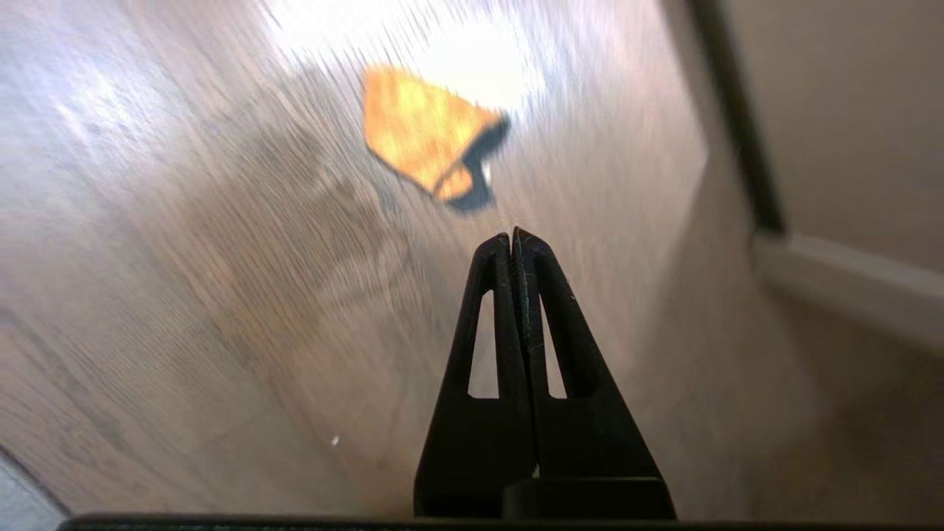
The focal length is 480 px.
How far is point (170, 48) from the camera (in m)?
0.457
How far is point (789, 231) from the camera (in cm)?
56.1
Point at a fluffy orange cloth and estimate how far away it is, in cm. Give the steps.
Position in the image: (424, 124)
Opposite edges: (400, 172), (437, 86)
Apparent size = sqrt((437 - 400)**2 + (172 - 86)**2) = 94 px
True size ~ 9.5 cm
Distance from the camera = focal length * true size / apparent size = 480 * 9.5 / 94 = 48.5 cm
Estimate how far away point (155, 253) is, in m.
0.502
